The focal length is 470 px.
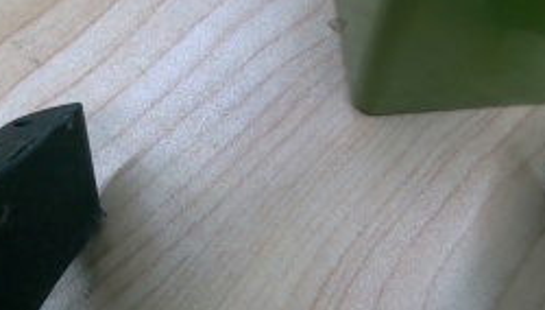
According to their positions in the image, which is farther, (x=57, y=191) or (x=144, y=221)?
(x=144, y=221)

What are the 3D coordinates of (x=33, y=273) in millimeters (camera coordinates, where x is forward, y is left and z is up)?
(68, 33, -17)

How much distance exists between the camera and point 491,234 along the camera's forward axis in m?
0.091

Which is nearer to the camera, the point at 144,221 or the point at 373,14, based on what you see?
the point at 373,14

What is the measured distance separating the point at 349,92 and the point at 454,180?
1.11 inches

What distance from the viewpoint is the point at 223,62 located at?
0.106 metres

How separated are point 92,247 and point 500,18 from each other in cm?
8.2

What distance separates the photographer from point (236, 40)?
10.8cm

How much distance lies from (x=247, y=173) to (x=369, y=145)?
0.085 feet

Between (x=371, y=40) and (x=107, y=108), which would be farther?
(x=107, y=108)

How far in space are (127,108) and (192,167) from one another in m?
0.020

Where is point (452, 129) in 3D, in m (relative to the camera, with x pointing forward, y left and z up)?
(0.098, -0.038, 0.005)

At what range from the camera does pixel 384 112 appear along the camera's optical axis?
9.7 cm

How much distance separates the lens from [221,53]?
10.7cm

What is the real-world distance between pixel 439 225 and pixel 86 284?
0.068 m

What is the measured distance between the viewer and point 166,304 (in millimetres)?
89

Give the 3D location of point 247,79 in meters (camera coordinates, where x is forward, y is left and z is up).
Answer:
(0.104, 0.005, 0.017)

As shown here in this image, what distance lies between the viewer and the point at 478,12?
65 millimetres

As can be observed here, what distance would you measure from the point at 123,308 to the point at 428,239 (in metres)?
0.059

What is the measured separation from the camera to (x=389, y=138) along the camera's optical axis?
0.322 feet

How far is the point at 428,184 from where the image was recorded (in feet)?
0.310
